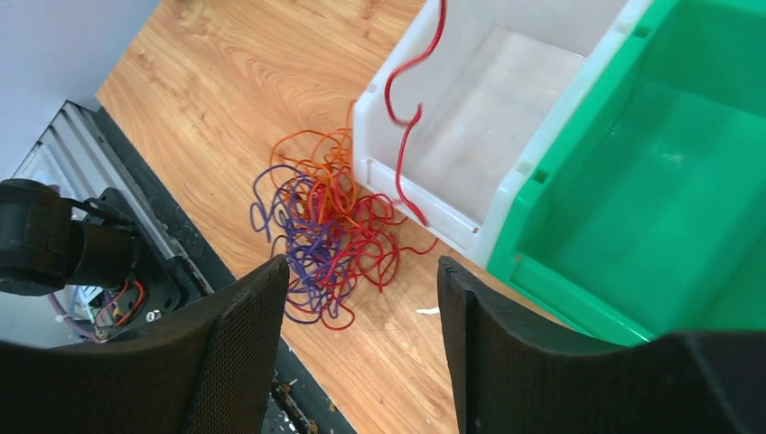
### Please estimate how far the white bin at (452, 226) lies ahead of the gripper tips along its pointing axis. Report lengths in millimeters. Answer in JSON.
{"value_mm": 76}

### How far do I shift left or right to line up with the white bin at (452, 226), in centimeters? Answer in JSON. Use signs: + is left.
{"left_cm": -5.3}

